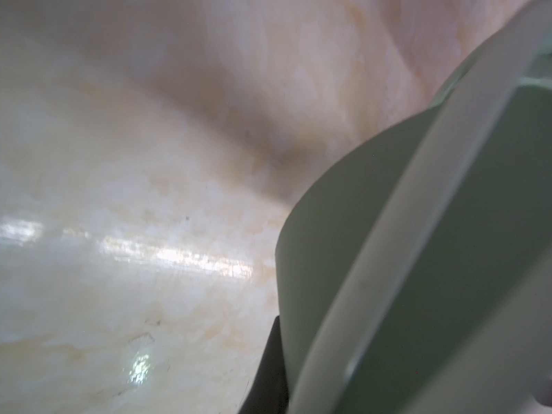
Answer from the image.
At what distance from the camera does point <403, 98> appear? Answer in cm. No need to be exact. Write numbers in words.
eighteen centimetres
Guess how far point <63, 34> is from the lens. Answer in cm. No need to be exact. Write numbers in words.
nine centimetres
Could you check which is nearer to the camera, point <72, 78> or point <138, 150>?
point <72, 78>
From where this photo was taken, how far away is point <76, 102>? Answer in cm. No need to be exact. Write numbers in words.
ten centimetres
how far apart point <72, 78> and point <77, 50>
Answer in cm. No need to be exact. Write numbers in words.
one centimetre
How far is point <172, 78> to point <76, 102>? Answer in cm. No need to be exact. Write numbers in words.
four centimetres
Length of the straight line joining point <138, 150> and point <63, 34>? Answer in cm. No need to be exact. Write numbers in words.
five centimetres
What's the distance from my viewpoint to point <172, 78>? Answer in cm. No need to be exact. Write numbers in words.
eleven centimetres
